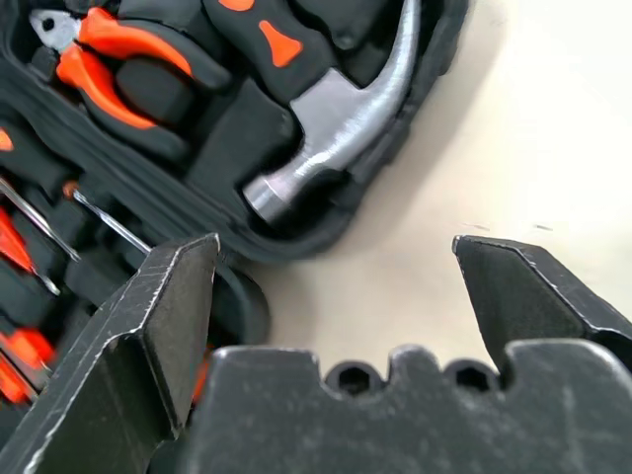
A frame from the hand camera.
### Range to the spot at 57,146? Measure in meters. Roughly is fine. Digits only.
0.19

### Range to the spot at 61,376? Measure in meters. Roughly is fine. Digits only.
0.06

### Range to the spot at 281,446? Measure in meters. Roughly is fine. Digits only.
0.04

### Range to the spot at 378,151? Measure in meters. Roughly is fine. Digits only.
0.15

